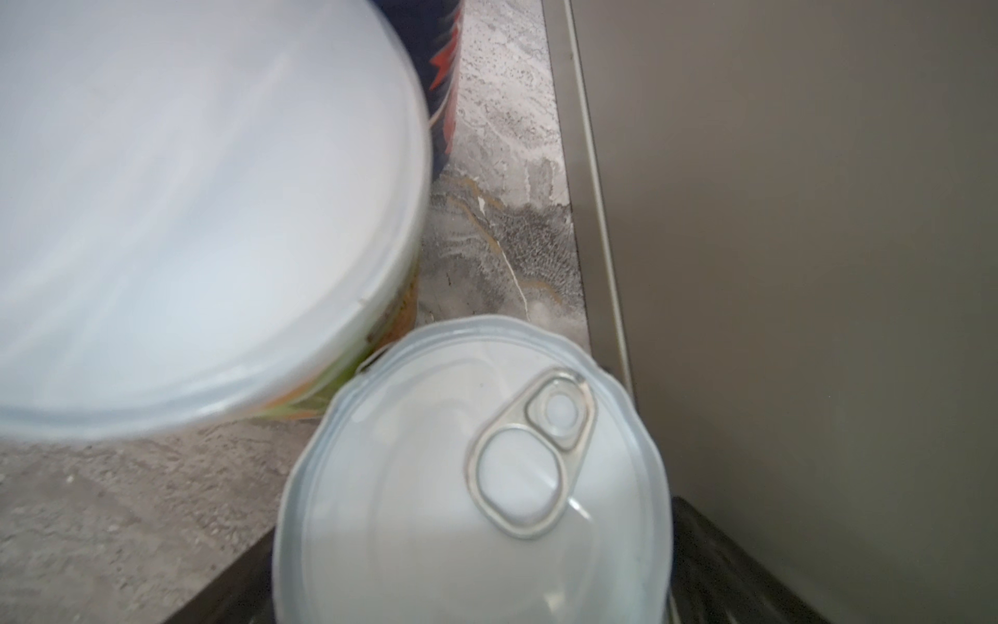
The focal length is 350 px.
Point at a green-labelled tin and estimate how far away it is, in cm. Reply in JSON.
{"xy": [188, 216], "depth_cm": 4.5}
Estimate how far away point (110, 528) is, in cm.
10.2
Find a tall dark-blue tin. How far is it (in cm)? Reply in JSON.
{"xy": [446, 81], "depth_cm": 10.3}
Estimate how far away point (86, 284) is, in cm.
4.0
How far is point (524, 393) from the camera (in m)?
0.070
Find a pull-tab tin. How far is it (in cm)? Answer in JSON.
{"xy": [474, 475], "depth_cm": 6.5}
